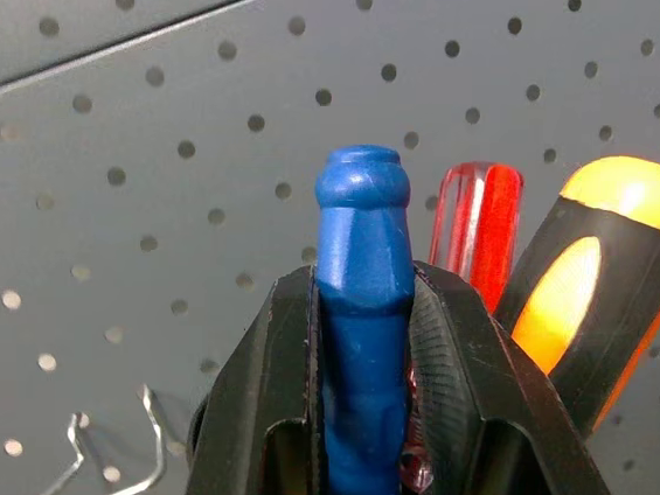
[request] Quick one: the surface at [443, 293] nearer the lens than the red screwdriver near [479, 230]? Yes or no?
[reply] yes
